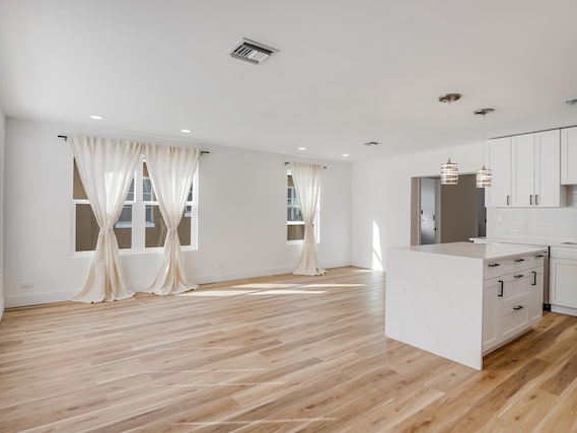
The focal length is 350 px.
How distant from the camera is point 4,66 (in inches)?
119

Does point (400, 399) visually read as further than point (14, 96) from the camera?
No

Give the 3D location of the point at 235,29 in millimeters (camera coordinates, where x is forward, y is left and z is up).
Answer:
(2355, 355, 1263)

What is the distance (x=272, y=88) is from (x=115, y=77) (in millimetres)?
1436

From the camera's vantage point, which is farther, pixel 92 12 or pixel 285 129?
pixel 285 129

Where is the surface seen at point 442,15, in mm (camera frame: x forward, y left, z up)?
(2114, -960, 1248)

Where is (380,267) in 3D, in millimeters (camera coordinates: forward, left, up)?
(7472, -2020, -1107)

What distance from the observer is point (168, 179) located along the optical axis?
5714 mm

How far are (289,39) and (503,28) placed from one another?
4.69ft

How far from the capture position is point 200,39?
2478 mm

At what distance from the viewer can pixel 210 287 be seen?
19.3ft

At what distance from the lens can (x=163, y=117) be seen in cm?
450

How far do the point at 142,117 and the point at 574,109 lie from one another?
203 inches

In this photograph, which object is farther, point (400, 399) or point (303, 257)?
point (303, 257)

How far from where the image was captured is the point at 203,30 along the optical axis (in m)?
2.37

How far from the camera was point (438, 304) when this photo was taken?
3.12 m

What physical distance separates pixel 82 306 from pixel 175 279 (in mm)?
1318

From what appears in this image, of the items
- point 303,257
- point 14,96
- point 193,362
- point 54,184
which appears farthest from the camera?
point 303,257

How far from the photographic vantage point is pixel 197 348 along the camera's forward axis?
3357 millimetres

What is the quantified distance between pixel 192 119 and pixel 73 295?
304 centimetres

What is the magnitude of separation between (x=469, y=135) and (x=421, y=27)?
3478 millimetres

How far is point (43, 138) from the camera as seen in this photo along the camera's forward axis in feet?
16.0

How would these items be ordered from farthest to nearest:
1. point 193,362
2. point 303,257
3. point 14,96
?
point 303,257
point 14,96
point 193,362
